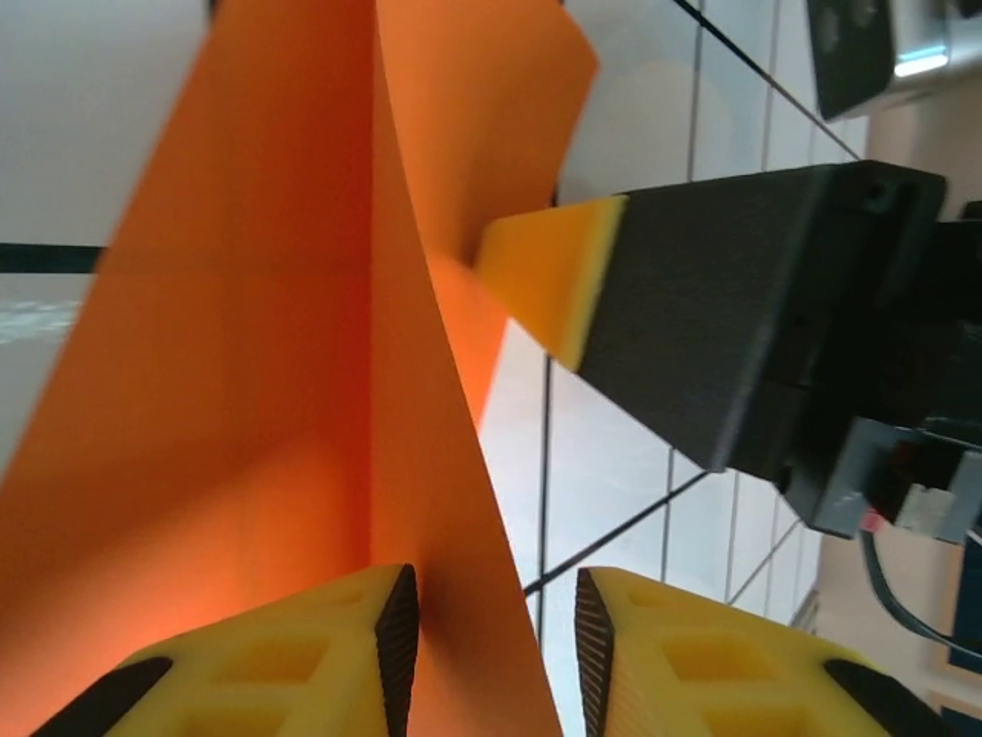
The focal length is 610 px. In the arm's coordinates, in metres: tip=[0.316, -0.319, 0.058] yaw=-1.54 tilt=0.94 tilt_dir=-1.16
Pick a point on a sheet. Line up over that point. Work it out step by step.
Sheet: pixel (230, 384)
Spot straight below the gripper: (459, 578)
Offset right in the picture ≈ -0.014 m
Offset up in the picture ≈ 0.029 m
Picture right, in the arm's axes = (cos(yaw), sin(yaw)) = (cos(-1.54), sin(-1.54)) = (0.031, -1.000)
Picture up, in the arm's axes = (-sin(yaw), cos(yaw)) = (1.000, 0.031)
Move = offset right × picture right + offset up × picture up = -0.014 × (0.031, -1.000) + 0.029 × (1.000, 0.031) = (0.029, 0.015) m
Target = tip + move = (0.316, -0.319) + (0.029, 0.015) = (0.345, -0.304) m
Distance to move = √(0.029² + 0.015²) = 0.033 m
Lined up already (within 0.02 m)? 0.033 ≥ 0.02, so no
